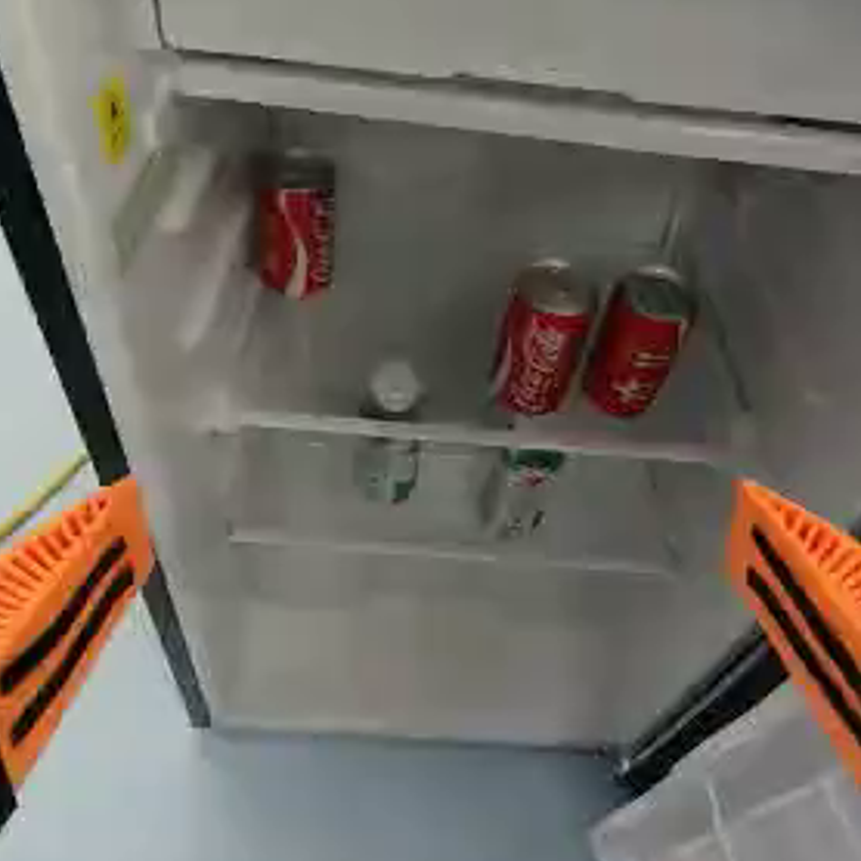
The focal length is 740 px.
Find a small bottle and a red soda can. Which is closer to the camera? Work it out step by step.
Small bottle: at (385, 459), depth ≈ 63.3 cm
Red soda can: at (295, 181), depth ≈ 52.8 cm
Compare the depths: 52.8 < 63.3
Closer: red soda can
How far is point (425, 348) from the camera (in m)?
0.686
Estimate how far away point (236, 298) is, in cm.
54.3
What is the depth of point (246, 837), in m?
0.670
